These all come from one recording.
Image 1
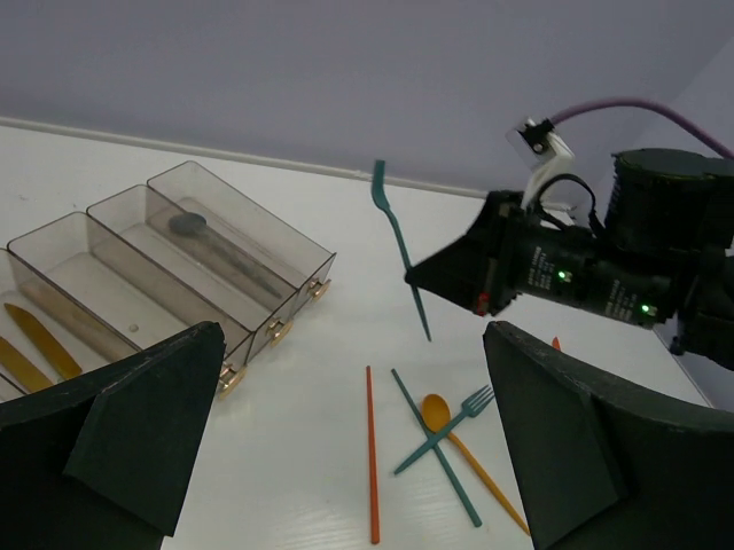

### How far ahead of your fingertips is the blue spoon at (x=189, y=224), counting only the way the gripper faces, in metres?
0.295 m more.

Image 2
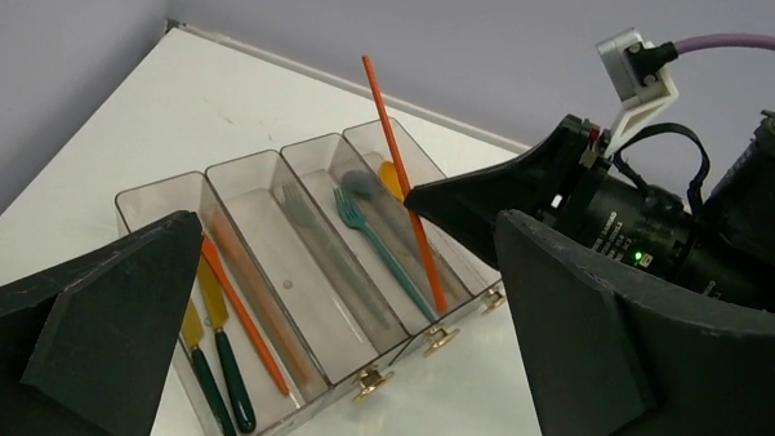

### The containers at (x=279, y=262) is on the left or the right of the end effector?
left

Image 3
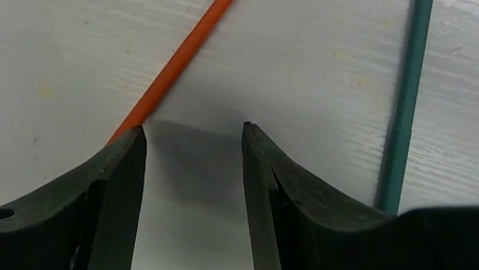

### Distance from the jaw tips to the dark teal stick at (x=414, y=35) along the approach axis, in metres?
About 0.018 m, forward only.

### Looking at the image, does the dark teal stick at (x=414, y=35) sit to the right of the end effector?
yes

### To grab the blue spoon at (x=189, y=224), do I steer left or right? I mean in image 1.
I'd say left.

